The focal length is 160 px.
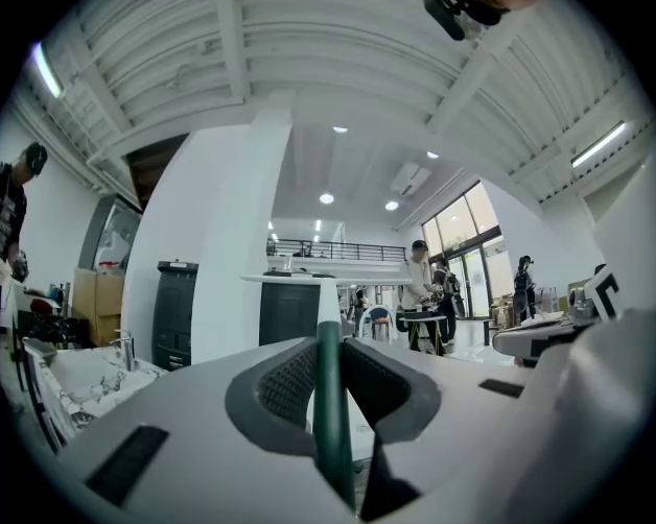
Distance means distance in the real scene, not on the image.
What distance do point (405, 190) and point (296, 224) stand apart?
4701mm

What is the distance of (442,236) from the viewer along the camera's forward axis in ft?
18.648

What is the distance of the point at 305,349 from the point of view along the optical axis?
0.086 meters

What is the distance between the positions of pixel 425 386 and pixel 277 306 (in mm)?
947

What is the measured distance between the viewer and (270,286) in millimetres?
928

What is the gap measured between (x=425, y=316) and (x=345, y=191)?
18.945ft

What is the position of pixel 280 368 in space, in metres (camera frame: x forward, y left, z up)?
(0.064, 0.022, -0.050)

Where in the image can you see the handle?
(329, 413)

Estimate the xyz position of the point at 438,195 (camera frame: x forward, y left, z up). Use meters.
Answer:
(4.876, -4.061, 2.446)

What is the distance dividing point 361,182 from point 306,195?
2.260 metres

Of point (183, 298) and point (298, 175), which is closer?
point (183, 298)

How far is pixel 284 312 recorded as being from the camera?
0.898 m

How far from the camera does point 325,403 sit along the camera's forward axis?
0.074m

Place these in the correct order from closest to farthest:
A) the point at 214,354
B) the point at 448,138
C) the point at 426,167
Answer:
the point at 214,354 < the point at 448,138 < the point at 426,167

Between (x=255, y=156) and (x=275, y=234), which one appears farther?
(x=275, y=234)

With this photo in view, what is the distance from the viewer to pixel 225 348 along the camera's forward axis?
459 millimetres

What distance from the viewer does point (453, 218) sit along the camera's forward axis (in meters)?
5.042

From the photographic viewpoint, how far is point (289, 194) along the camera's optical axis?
19.780 feet
